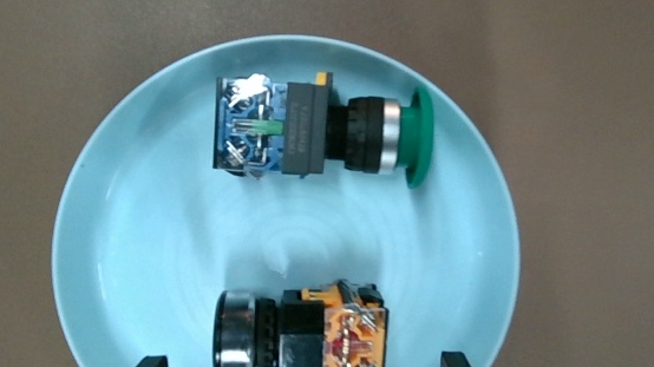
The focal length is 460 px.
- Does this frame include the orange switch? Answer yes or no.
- Yes
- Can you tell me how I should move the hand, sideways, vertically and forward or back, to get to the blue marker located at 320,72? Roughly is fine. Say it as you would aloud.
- Can't see any blue marker
